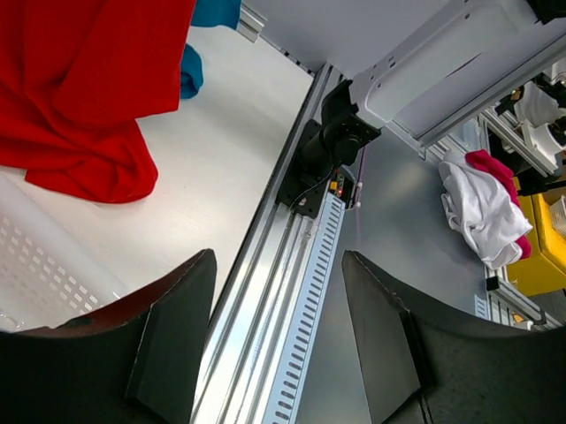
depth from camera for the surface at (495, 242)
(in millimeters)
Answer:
704mm
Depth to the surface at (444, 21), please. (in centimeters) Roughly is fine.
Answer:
35cm
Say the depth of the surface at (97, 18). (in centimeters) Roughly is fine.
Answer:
28cm
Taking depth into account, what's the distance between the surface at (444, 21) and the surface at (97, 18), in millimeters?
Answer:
327mm
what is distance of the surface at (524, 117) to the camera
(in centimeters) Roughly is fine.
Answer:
127cm
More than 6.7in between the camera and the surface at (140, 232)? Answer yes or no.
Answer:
yes
